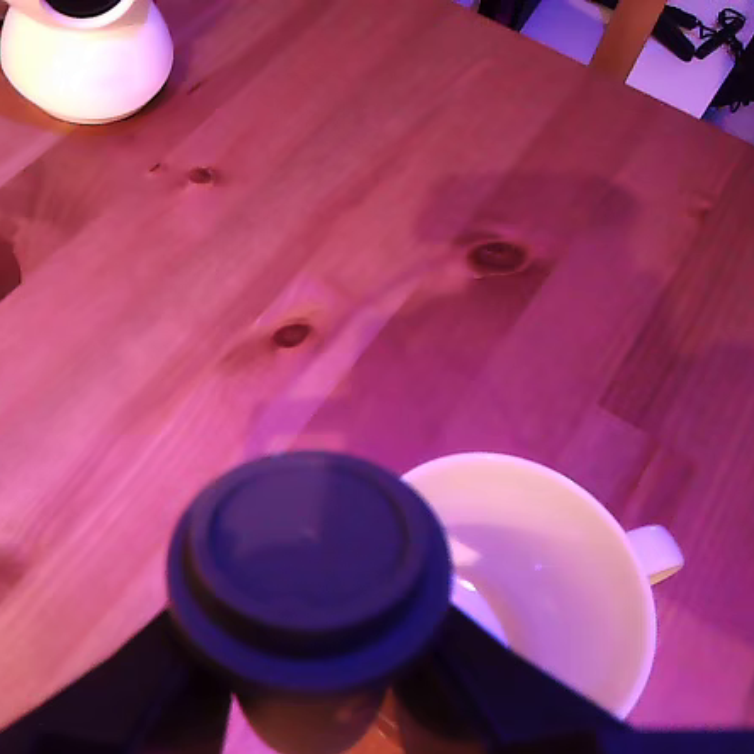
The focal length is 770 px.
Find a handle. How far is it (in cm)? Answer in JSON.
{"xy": [652, 549], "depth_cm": 22.5}
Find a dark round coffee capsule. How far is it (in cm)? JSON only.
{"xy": [311, 559], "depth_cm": 8.3}
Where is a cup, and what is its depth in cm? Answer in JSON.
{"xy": [557, 578], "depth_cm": 23.1}
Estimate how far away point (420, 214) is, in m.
0.365
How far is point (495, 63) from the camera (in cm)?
42.1
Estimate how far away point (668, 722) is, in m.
0.262
